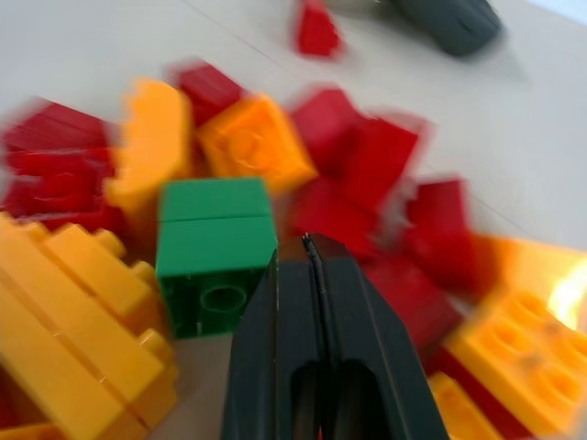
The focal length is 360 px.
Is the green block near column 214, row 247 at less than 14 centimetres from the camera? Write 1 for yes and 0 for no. 1
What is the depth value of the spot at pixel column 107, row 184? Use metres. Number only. 0.117
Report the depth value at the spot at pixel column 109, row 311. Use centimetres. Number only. 8.9
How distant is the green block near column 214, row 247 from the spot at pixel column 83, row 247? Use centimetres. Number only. 3.6
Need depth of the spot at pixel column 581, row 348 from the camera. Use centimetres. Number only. 10.7
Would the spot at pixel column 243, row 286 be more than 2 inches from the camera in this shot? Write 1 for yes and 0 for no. 1
